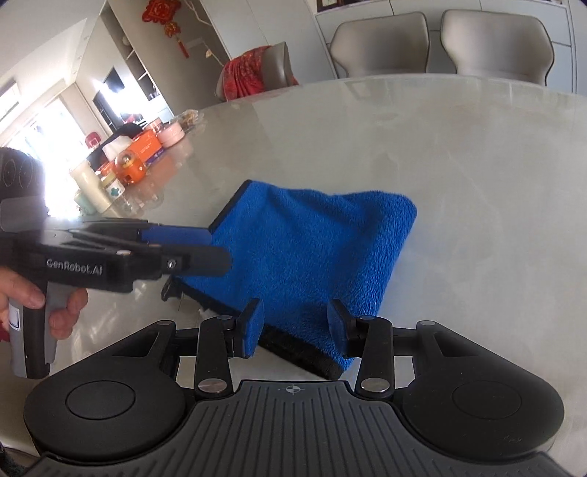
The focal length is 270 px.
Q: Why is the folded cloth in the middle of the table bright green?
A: The folded cloth is actually blue with a black edge, not green.
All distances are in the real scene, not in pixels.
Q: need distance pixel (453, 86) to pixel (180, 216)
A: 21.0 inches.
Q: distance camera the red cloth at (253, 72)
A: 43.7 inches.
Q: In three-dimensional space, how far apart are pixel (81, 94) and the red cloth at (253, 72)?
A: 189.3 inches.
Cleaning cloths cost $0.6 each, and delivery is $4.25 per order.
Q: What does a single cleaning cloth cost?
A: A single cleaning cloth costs $0.6.
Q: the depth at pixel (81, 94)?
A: 133.0 inches.
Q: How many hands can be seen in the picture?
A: Just one hand is visible, at the left edge.
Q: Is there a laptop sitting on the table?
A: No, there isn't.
